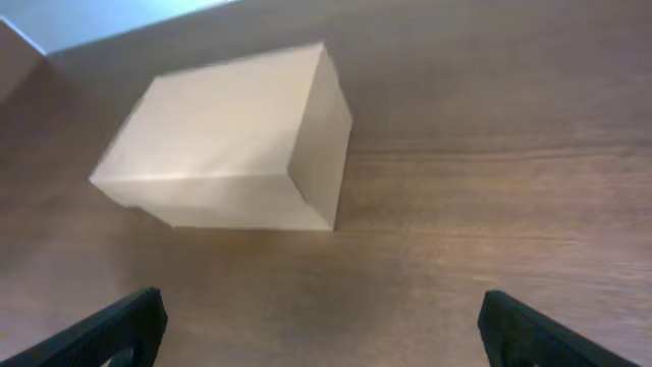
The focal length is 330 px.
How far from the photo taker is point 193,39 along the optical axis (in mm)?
618

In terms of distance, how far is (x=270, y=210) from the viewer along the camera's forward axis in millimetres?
276

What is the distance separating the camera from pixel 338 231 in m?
0.297

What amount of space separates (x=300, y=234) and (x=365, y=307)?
90 mm

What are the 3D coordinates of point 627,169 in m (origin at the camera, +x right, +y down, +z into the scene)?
(0.225, -0.009, 0.242)

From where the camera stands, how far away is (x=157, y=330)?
0.091 meters

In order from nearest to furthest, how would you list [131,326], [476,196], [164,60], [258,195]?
[131,326] → [258,195] → [476,196] → [164,60]

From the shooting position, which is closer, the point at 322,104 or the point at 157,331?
the point at 157,331

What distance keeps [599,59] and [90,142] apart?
26.93 inches

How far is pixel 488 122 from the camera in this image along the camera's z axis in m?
0.304

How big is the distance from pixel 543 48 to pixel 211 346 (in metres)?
0.420

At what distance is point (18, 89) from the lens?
0.812 meters

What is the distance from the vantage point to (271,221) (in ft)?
0.998

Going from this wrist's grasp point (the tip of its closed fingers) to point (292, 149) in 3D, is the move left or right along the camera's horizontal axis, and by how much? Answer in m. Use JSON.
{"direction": "left", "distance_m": 0.020}

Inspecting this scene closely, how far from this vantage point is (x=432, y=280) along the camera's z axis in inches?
9.76

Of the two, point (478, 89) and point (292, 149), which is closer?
point (292, 149)

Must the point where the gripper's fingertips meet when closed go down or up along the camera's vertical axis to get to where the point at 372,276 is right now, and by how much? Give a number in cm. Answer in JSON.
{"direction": "down", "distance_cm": 4.1}

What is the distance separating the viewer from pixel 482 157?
288 mm

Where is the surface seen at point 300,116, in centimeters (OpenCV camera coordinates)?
(-1.7, -4.8, 24.0)

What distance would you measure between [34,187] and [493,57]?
68.1cm

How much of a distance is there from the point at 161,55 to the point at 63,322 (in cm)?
48.1

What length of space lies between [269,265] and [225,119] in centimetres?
13.5

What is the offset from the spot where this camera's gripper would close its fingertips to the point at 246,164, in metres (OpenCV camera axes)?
(-0.053, -0.047, 0.135)

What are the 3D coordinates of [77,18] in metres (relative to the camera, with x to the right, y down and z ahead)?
(-0.569, -0.379, 0.760)

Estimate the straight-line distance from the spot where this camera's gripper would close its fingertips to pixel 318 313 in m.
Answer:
0.183

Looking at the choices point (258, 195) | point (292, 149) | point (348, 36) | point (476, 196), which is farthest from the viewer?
point (348, 36)

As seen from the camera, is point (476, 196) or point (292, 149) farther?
point (476, 196)
